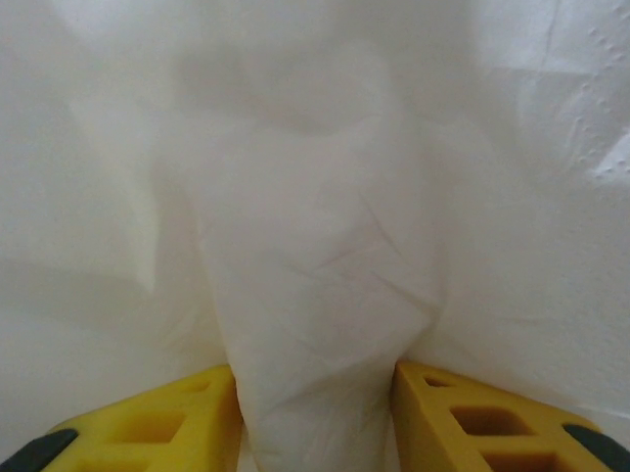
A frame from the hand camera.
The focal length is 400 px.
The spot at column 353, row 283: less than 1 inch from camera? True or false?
false
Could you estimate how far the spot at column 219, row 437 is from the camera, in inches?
around 2.8 inches
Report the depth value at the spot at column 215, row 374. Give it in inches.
around 3.3 inches
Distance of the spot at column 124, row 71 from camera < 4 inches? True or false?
true
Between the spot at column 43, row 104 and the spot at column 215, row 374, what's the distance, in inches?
around 2.3 inches
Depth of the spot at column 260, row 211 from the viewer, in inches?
around 3.0 inches
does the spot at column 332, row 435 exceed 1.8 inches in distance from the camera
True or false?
true
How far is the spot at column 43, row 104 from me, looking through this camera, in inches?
around 2.5 inches
